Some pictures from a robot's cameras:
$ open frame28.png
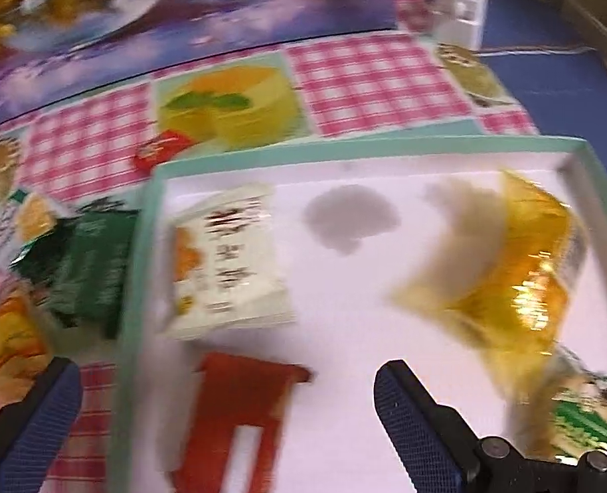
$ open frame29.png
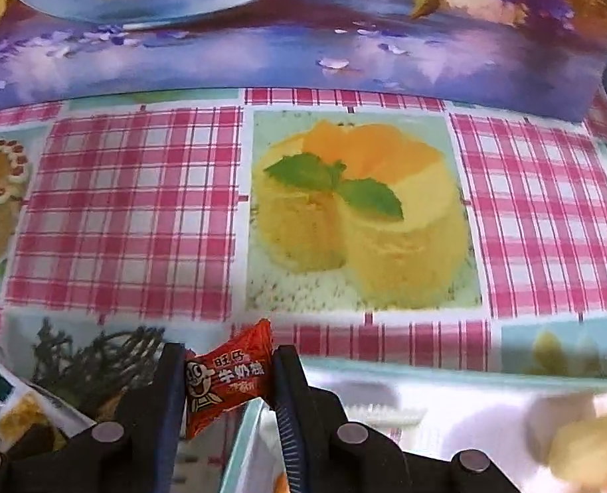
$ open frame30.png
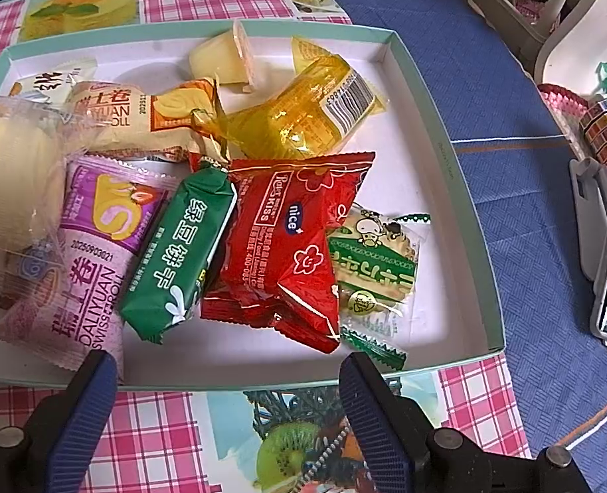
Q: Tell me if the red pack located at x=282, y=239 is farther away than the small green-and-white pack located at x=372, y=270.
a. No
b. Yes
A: a
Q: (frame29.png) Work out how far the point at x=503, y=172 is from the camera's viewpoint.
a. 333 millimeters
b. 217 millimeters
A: b
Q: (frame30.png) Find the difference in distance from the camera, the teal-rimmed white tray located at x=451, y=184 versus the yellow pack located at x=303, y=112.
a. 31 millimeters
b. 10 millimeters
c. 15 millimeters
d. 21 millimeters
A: a
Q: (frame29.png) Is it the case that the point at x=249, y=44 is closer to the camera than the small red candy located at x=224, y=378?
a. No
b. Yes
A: a
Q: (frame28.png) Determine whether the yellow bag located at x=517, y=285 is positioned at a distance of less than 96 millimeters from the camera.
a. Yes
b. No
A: b
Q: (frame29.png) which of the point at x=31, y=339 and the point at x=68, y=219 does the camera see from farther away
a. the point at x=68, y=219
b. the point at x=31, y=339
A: a
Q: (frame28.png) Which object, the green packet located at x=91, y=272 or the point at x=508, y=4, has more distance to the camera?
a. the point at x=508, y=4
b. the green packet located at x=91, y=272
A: a
